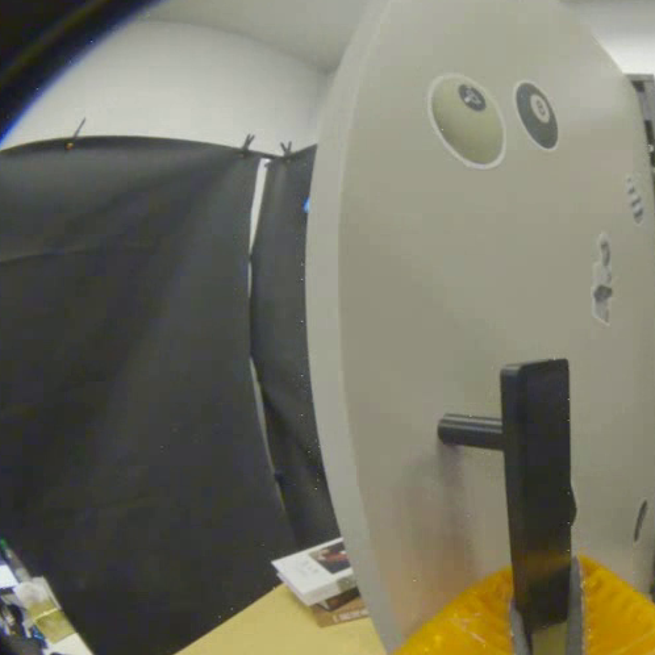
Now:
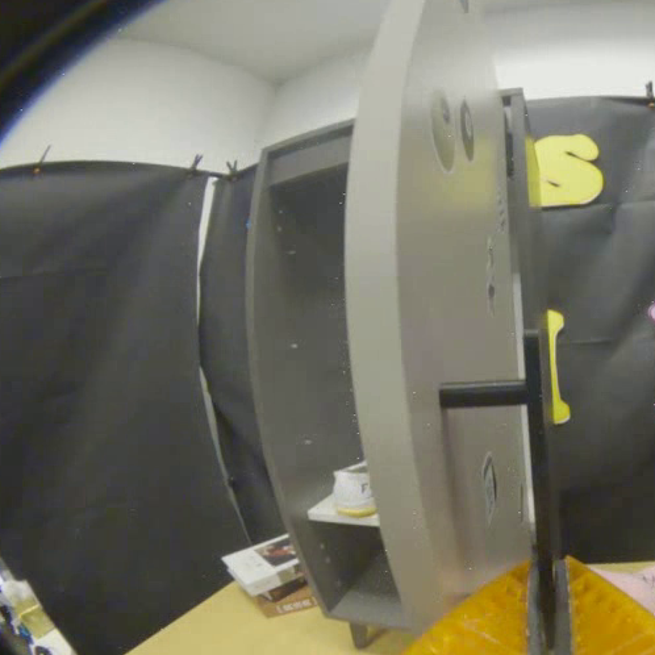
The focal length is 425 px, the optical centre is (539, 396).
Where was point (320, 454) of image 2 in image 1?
hidden
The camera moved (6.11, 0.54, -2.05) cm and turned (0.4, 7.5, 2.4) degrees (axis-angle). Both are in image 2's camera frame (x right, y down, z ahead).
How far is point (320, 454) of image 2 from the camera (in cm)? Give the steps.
Same point in image 1: hidden, so can't triangulate
Estimated depth ~ 61.3 cm
